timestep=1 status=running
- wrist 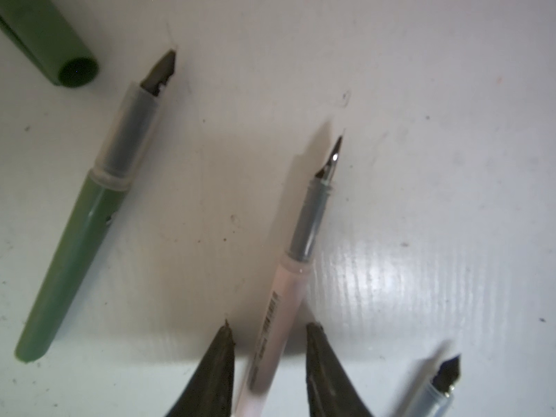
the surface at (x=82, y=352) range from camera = 97 millimetres.
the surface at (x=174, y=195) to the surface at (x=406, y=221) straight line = 83 millimetres.
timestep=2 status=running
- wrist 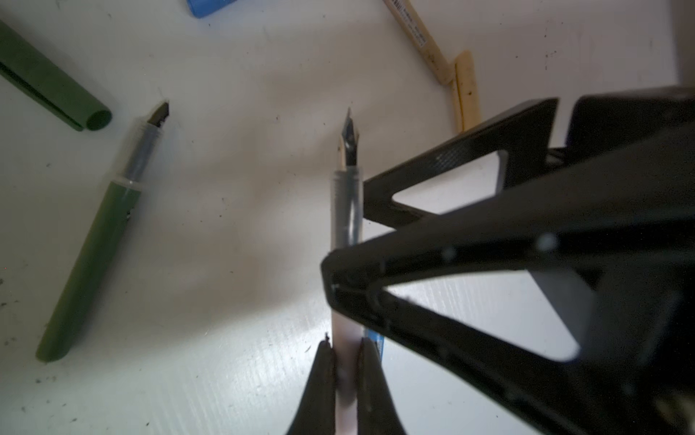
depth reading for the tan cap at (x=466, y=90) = 175 millimetres.
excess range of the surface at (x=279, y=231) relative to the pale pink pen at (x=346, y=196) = 63 millimetres.
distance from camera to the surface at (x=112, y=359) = 120 millimetres.
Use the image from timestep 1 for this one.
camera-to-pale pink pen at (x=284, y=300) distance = 85 millimetres.
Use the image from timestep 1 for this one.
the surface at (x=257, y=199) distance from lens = 83 millimetres.
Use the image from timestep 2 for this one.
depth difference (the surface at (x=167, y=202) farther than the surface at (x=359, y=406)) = 60 millimetres.
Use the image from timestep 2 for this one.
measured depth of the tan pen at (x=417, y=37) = 166 millimetres.
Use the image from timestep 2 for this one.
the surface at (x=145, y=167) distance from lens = 120 millimetres.
